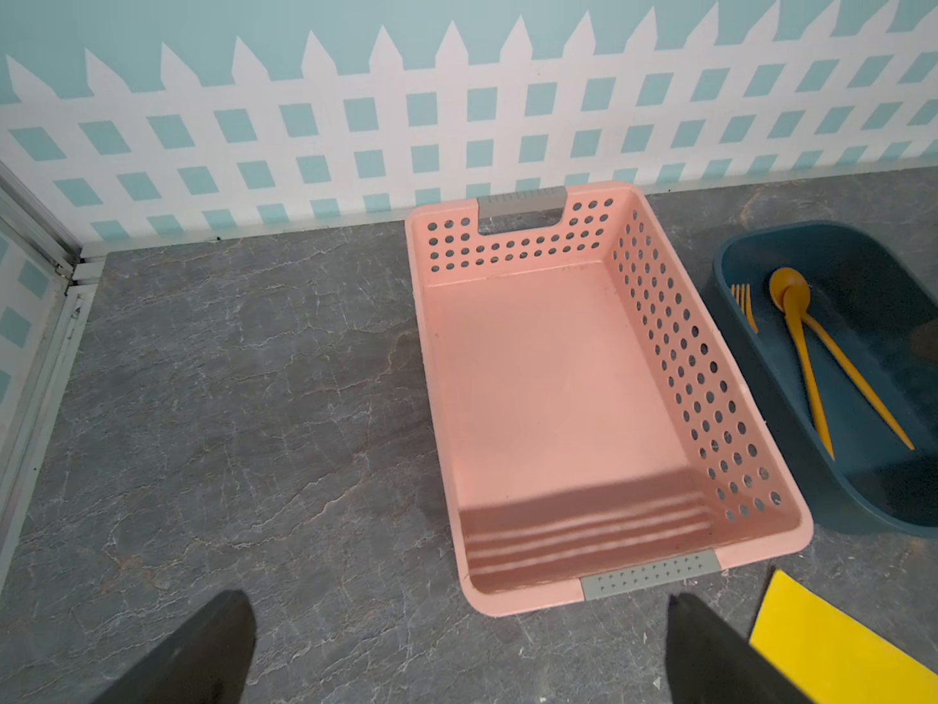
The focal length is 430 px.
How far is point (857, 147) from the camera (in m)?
0.542
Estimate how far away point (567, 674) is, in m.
0.289
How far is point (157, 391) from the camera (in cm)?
38.6
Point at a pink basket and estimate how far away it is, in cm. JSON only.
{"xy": [616, 475], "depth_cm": 34.6}
